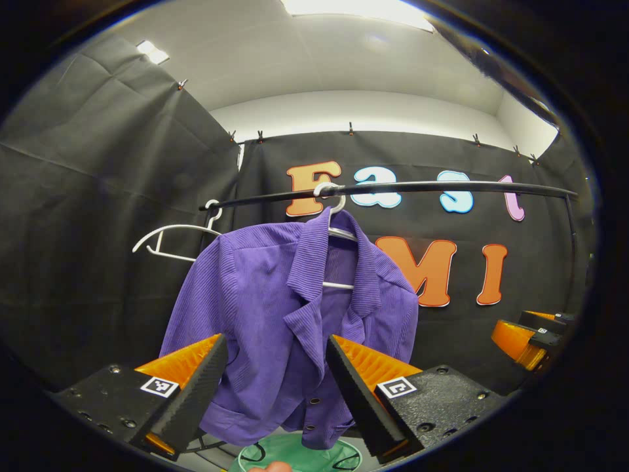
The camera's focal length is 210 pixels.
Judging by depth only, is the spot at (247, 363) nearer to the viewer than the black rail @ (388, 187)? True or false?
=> true
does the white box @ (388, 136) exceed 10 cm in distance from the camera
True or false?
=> I can't see the white box here.
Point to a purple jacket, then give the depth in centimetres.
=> (287, 328), 29.1 cm
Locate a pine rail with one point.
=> This photo doesn't show any pine rail.
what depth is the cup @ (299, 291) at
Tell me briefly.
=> I can't tell, because I don't see any cup.
